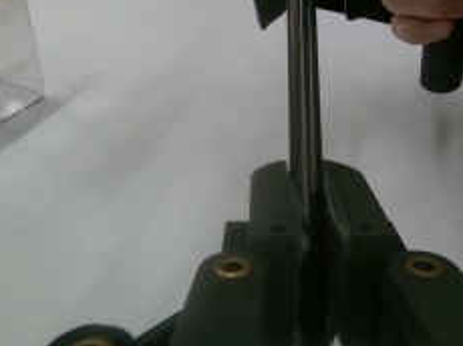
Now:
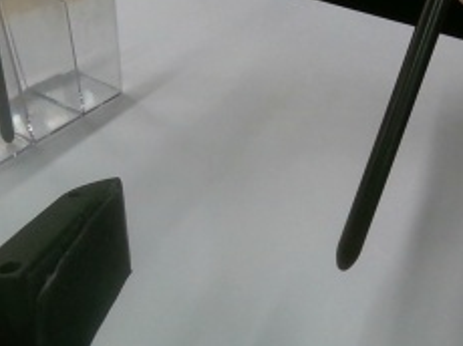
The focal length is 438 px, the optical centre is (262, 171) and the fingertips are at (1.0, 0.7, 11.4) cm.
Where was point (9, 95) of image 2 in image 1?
out of view
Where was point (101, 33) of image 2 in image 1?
[13, 34]
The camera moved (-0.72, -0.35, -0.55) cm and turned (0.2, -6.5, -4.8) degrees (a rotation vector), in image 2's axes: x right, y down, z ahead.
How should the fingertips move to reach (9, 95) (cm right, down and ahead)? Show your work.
Same point in image 1: out of view, so can't triangulate
Estimated depth ~ 24.2 cm
Right of the camera ~ -14.2 cm
Down from the camera ~ -4.2 cm
Offset = (right, down, depth) - fingertips = (-14.2, -4.2, 24.2) - (1.0, 0.7, 11.4) = (-15.2, -4.9, 12.8) cm
Would the fingertips close on that exact spot? no
